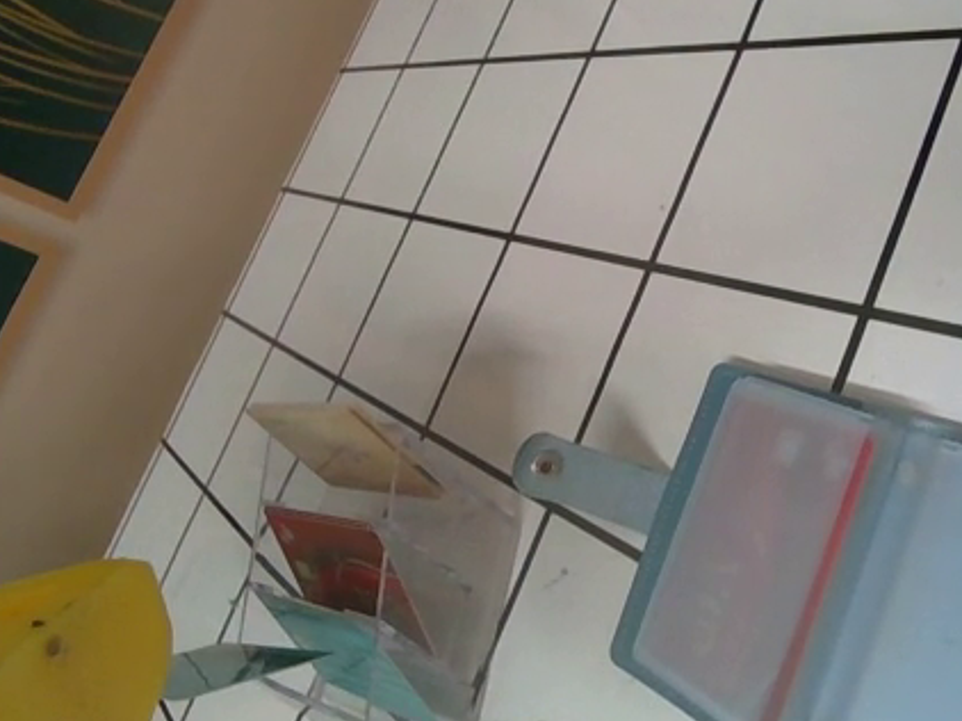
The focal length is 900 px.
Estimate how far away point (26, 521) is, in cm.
65.8
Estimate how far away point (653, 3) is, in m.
0.43
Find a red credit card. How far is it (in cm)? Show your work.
Location: (746, 578)
Opposite edges: (702, 696), (811, 398)
Apparent span = √((811 - 702)² + (696 - 398)²) = 317 px
Actual span ≈ 9.2 cm
Distance = focal length × actual span / apparent span = 900 × 9.2 / 317 = 26.1 cm
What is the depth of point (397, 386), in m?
0.45
